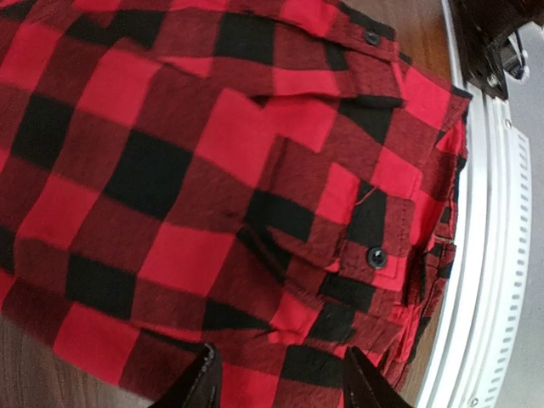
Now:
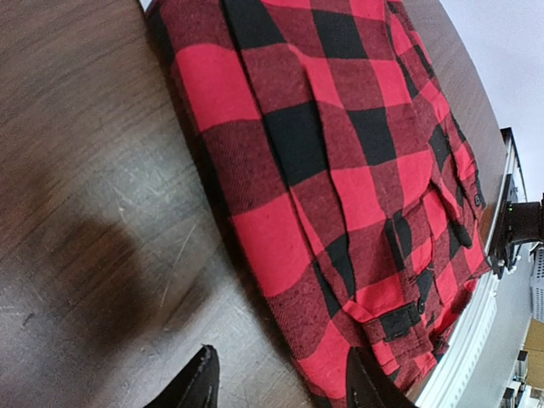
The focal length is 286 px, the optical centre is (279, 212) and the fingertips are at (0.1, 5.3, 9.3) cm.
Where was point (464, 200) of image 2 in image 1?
[348, 55]
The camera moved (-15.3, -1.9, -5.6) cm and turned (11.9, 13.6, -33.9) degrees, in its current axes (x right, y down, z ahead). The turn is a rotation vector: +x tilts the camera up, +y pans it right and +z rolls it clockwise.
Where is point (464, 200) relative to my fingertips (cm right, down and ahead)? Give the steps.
Match in image 1: (348, 55)
Lens distortion: too large to triangulate
Depth ~ 25.6 cm
Right of the camera ~ 19.3 cm
Down from the camera ~ -1.3 cm
Offset = (right, down, depth) - fingertips = (19.3, -1.3, 25.6) - (0.1, 5.3, 9.3) = (19.2, -6.6, 16.3) cm
Would the fingertips close on that exact spot? no
